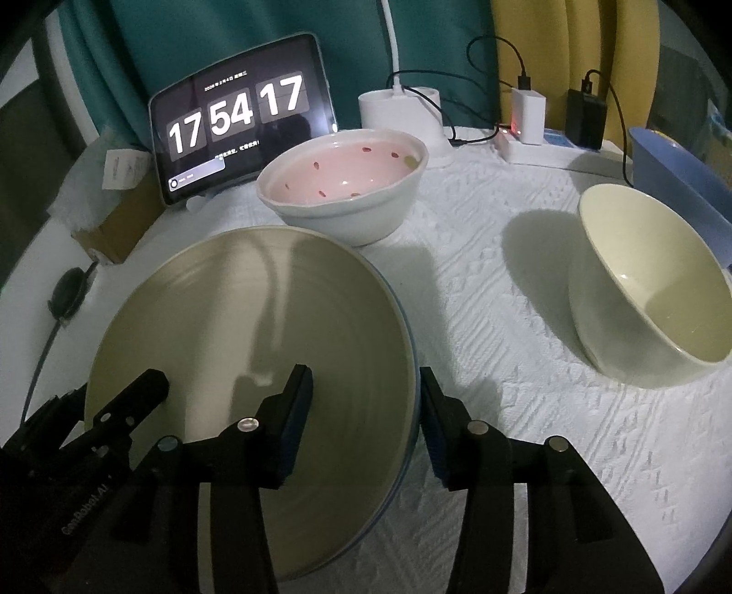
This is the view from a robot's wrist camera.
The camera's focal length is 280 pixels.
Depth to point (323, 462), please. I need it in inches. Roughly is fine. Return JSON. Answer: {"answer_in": 4}
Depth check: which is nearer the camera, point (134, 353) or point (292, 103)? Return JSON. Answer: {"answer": "point (134, 353)"}
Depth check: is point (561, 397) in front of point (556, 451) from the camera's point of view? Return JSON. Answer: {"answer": false}
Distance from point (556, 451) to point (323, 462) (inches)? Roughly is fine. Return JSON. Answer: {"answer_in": 3}
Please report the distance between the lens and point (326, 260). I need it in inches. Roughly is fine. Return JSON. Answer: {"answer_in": 6}
